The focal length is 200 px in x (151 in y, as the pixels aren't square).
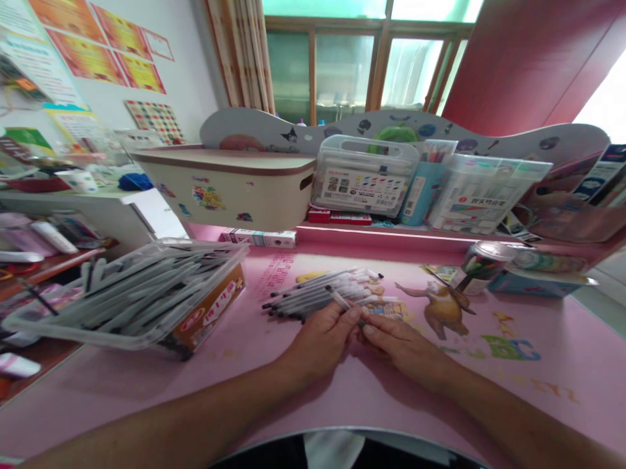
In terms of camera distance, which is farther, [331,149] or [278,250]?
[278,250]

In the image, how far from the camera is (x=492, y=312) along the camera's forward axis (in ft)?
1.084

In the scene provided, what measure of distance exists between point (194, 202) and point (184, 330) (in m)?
0.220

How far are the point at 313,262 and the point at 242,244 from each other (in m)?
0.186

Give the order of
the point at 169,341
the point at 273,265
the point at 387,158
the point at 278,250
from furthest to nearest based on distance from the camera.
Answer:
the point at 278,250 → the point at 273,265 → the point at 387,158 → the point at 169,341

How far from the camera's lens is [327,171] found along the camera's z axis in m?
0.341

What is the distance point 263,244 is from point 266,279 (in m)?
0.146

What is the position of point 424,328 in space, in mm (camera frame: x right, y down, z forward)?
(181, 204, 312)

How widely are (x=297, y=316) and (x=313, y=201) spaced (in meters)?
0.261

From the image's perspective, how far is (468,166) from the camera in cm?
26.1

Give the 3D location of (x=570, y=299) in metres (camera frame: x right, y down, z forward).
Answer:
(0.523, 0.177, 0.351)

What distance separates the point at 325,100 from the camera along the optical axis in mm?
2090

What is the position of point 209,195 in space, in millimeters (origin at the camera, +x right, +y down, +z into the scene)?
(-140, -73, 299)

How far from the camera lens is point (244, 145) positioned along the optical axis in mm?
414

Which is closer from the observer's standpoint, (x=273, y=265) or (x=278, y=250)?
(x=273, y=265)

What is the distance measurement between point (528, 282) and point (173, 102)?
2.251 m

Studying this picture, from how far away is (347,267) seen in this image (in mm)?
457

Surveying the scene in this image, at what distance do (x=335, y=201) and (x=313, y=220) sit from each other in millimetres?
62

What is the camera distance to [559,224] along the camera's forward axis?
283 mm

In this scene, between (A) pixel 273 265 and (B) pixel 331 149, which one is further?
(A) pixel 273 265

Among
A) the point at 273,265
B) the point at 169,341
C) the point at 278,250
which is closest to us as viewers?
the point at 169,341

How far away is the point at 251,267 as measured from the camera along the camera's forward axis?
18.57 inches

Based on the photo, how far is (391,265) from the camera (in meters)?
0.456
